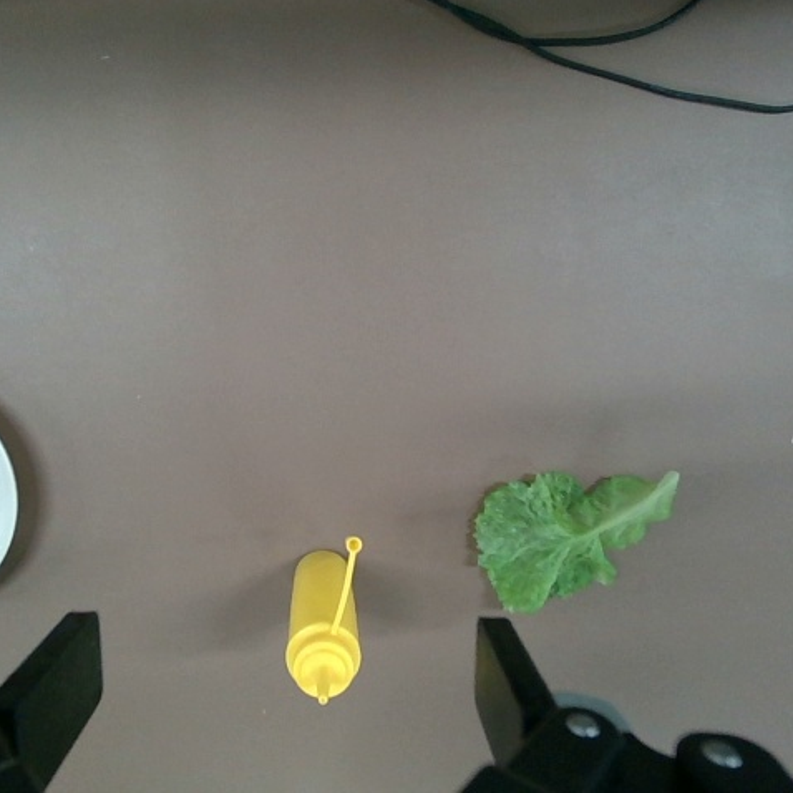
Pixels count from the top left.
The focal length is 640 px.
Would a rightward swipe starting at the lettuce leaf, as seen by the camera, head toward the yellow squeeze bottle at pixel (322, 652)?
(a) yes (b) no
(b)
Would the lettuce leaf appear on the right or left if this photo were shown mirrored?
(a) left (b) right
(a)
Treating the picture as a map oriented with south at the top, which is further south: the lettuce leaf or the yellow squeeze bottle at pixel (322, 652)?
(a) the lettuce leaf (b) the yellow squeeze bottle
(a)
